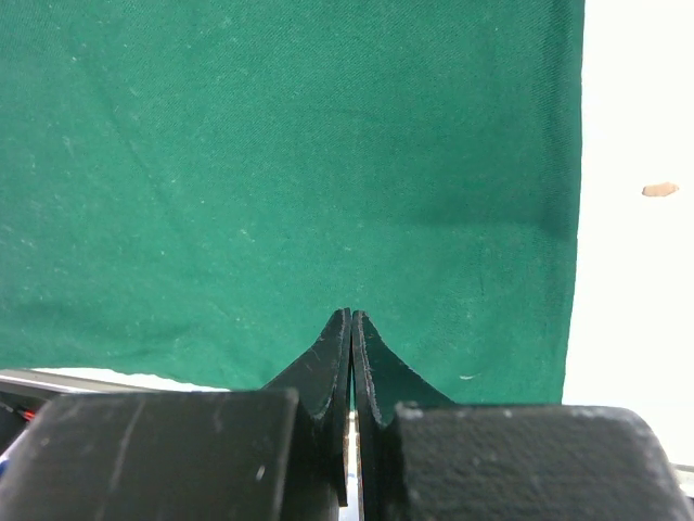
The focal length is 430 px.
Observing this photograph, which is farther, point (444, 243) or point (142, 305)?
point (142, 305)

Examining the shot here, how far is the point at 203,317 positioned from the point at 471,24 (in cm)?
21.5

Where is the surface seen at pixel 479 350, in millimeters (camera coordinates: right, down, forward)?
(59, 39, 202)

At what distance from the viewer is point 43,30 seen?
0.167 meters

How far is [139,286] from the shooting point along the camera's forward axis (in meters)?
0.261

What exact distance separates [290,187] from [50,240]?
7.05 inches

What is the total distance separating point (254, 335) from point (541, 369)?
0.160 m

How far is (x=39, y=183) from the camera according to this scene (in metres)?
0.228

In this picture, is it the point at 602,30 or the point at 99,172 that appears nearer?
the point at 602,30

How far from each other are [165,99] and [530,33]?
0.446 ft

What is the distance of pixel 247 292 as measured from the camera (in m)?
0.233

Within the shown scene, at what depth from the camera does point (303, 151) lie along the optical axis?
0.167m

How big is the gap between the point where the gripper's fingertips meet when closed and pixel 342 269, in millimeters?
55

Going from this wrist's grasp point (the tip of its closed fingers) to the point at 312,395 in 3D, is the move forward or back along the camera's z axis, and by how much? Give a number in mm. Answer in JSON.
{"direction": "back", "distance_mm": 73}

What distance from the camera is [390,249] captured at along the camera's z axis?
0.185 m

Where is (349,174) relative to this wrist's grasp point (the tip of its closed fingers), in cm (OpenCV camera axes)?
(-0.1, -5.4, 1.8)

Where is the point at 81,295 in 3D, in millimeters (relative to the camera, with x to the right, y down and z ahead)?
(-188, 20, 290)

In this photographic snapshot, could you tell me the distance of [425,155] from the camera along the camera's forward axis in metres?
0.153

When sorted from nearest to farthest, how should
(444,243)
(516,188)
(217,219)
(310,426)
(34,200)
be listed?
(310,426) < (516,188) < (444,243) < (217,219) < (34,200)

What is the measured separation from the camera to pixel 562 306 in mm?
173

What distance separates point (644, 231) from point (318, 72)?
0.417 ft

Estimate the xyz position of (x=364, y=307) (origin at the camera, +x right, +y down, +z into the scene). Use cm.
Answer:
(0.5, 2.0, 21.3)

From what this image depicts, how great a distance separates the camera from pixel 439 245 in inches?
6.94

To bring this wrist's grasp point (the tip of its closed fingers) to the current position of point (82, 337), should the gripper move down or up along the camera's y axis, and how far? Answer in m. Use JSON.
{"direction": "down", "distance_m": 0.033}

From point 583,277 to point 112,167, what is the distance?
217mm

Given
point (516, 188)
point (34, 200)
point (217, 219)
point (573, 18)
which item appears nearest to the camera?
point (573, 18)
